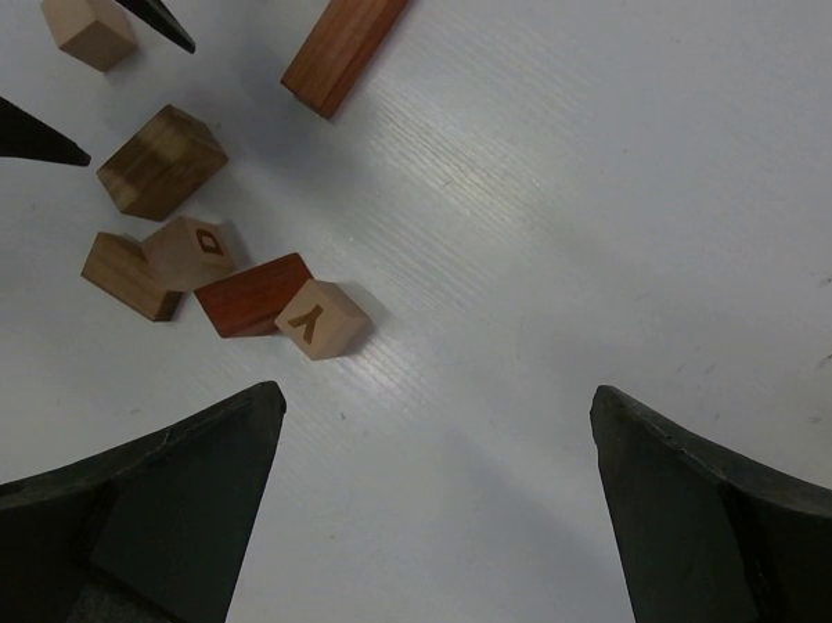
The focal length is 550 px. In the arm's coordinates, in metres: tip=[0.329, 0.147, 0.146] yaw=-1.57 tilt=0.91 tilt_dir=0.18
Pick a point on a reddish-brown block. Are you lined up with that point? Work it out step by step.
Reddish-brown block: pixel (244, 303)
Spot straight below the gripper: (505, 367)
Error right in the picture ≈ -0.131 m
Error up in the picture ≈ 0.033 m
Picture right, in the arm's axes = (cos(yaw), sin(yaw)) = (cos(-1.57), sin(-1.57)) = (0.001, -1.000)
Picture up, in the arm's axes = (-sin(yaw), cos(yaw)) = (1.000, 0.001)
Move = error right × picture right + error up × picture up = -0.131 × (0.001, -1.000) + 0.033 × (1.000, 0.001) = (0.033, 0.131) m
Goal = tip + move = (0.329, 0.147) + (0.033, 0.131) = (0.362, 0.278) m
Distance to move = √(0.033² + 0.131²) = 0.135 m
Lined up (within 0.02 m)? 0.135 ≥ 0.02, so no
